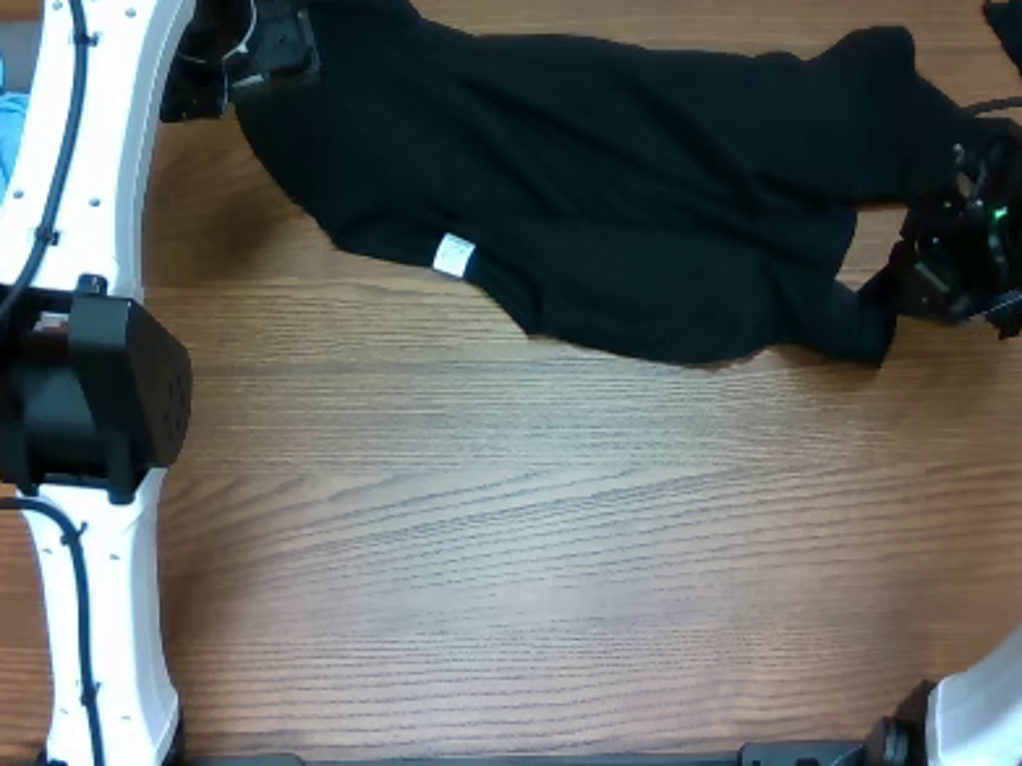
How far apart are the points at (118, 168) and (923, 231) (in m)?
0.514
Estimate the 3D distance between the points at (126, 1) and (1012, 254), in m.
0.541
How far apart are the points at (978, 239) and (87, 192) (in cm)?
54.5
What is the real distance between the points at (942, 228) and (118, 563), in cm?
55.2
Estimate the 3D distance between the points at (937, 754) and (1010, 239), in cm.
30.9
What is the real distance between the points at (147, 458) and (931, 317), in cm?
53.0
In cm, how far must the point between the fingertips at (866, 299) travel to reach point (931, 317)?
7.2
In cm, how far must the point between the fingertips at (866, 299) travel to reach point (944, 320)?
8.0
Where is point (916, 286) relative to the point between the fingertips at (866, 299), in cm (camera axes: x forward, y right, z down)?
-8.9, 0.3, -0.8
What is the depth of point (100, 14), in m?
0.548
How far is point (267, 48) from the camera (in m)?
0.739
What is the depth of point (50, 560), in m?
0.604
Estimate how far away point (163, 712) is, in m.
0.684
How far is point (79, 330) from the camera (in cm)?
50.6
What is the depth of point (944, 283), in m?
0.775
